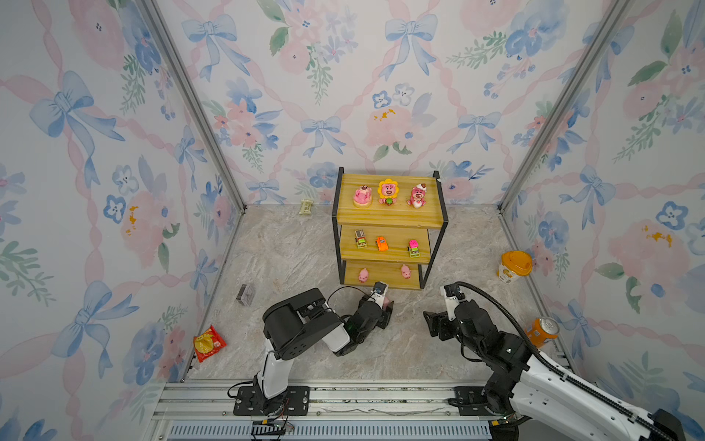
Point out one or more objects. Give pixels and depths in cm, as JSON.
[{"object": "pink bear on round base", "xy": [363, 197], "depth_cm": 72.8}, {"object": "green truck with box", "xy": [360, 235], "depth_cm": 85.5}, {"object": "green truck pink load", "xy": [414, 247], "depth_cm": 83.5}, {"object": "sunflower pink bear toy", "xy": [388, 189], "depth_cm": 72.1}, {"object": "pink bear figure lying", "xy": [417, 196], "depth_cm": 71.6}, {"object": "pink pig on shelf", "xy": [406, 273], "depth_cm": 97.6}]
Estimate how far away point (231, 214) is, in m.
1.202
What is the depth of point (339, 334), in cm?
63.5
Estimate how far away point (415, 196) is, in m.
0.717
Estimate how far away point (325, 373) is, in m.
0.806
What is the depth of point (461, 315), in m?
0.617
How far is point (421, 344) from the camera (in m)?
0.856
